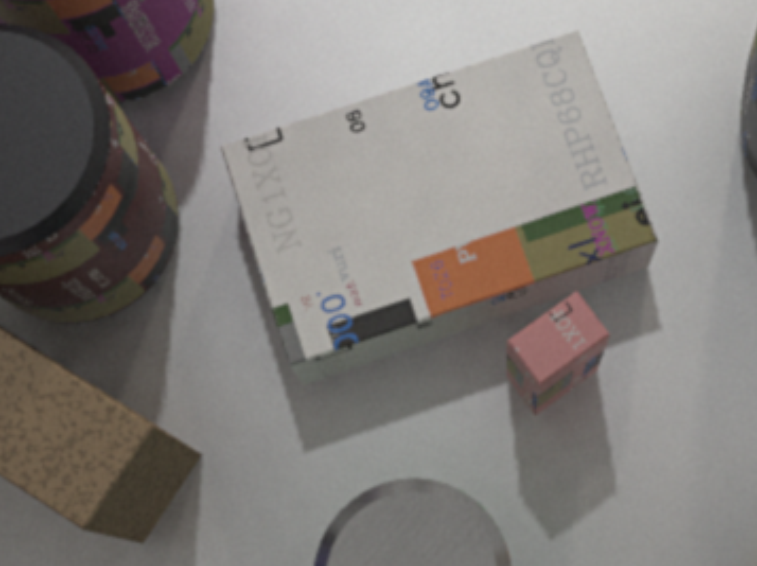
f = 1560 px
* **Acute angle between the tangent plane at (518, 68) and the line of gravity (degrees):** 90 degrees
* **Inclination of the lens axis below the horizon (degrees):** 77 degrees
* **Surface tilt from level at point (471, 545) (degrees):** 0 degrees
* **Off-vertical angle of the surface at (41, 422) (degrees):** 90 degrees
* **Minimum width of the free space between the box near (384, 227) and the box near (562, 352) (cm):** 1.3 cm
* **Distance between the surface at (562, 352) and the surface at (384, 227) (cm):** 8.2 cm
